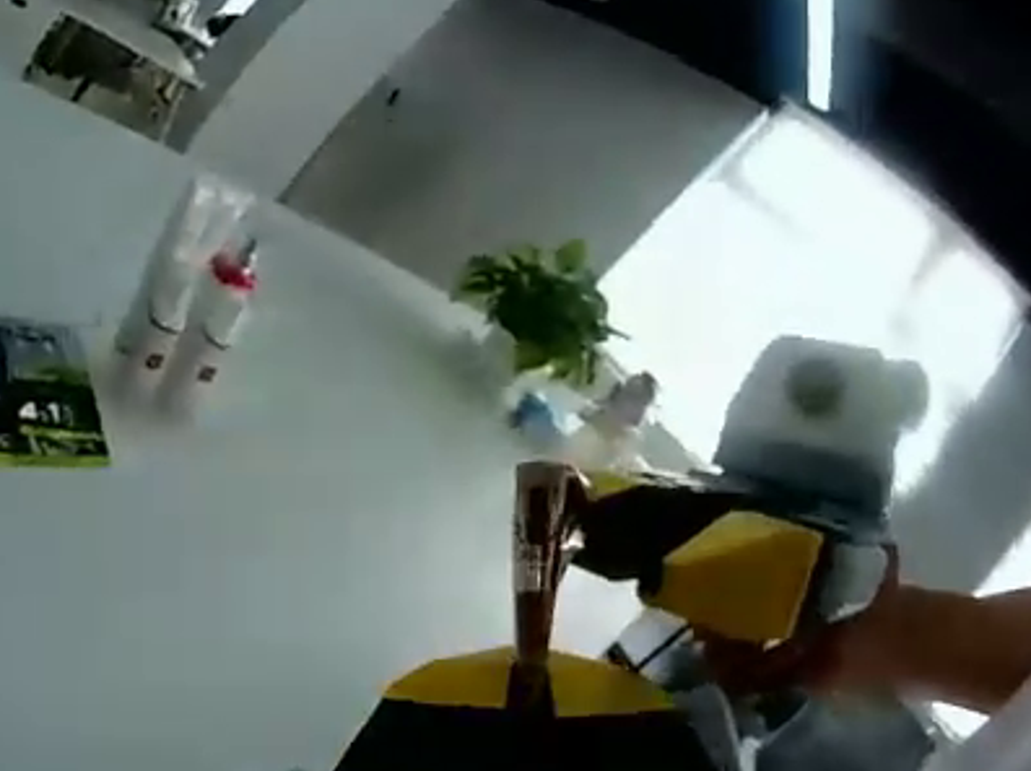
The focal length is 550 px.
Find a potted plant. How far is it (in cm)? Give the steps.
Location: (544, 297)
Edge pixels: (514, 251), (556, 376)
Size in the image = √((556 − 514)² + (376 − 251)²) = 132 px
Real size ≈ 29.7 cm
Distance = focal length × real size / size in the image = 550 × 29.7 / 132 = 123.8 cm
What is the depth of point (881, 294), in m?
2.185
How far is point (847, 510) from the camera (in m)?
0.183
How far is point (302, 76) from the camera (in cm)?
220.6
